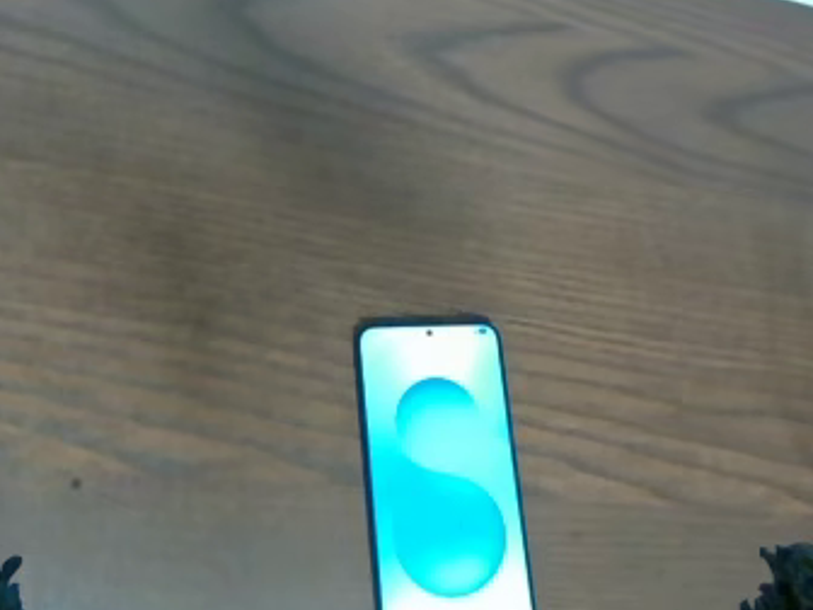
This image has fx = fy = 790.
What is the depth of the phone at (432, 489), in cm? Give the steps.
Actual size ≈ 7.3 cm
Endpoints: (369, 496), (518, 480)
Apparent size = √((518 - 369)² + (496 - 480)²) = 150 px
Distance from the camera = focal length × actual size / apparent size = 790 × 7.3 / 150 = 38.4 cm
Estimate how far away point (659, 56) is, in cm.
49.7
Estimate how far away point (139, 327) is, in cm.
36.2
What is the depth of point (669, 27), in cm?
50.7
